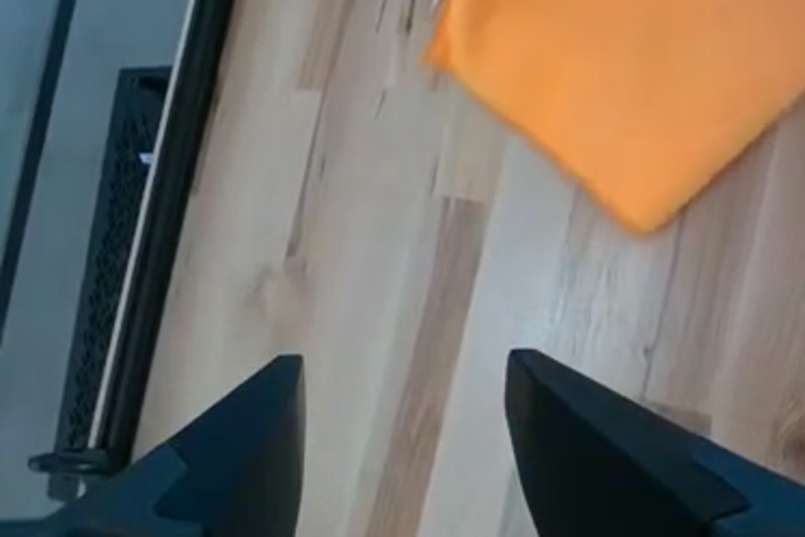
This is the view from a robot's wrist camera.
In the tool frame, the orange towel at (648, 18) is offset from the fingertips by 147 mm right, 52 mm up and 277 mm forward.
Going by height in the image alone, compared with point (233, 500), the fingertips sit higher.
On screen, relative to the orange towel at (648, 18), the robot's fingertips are lower.
